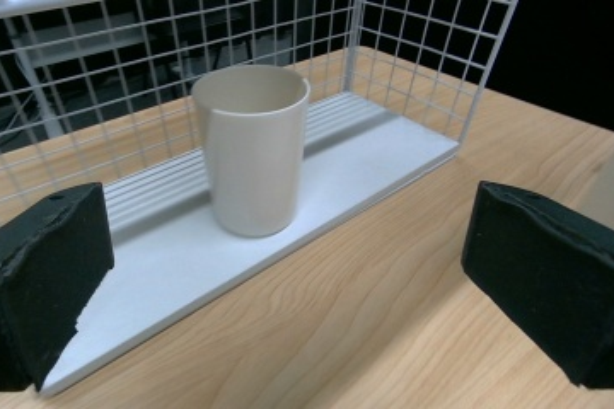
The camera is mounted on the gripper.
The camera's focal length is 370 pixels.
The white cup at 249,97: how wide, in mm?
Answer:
Roughly 63 mm
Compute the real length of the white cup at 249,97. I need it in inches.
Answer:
Roughly 4.7 in
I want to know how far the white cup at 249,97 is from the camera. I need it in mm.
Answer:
Roughly 263 mm
